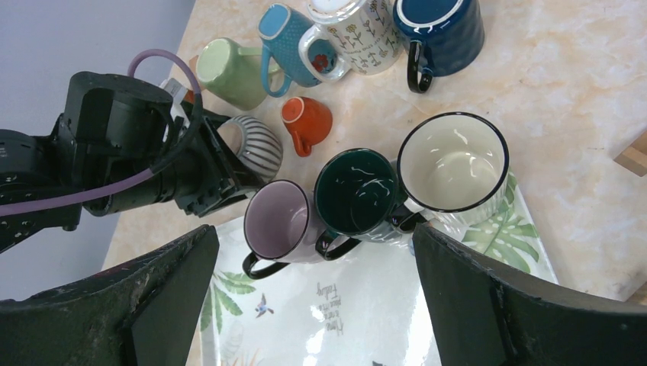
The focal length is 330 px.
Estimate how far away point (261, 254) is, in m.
0.357
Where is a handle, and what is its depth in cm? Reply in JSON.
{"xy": [419, 87], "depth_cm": 38.1}
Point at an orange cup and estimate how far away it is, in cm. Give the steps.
Position in the image: (306, 116)
Opposite edges: (298, 96), (318, 143)
Size in pixels = sqrt((318 - 298)^2 + (143 - 96)^2) = 51 px
Actual size: about 6.9 cm
Distance from the camera = focal length * actual size / size in pixels = 330 * 6.9 / 51 = 44.6 cm
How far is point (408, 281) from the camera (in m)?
0.362
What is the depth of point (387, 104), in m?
0.431
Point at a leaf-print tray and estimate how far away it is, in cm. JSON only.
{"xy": [331, 313], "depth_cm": 39.6}
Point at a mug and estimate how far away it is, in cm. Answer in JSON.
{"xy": [439, 24], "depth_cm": 32.7}
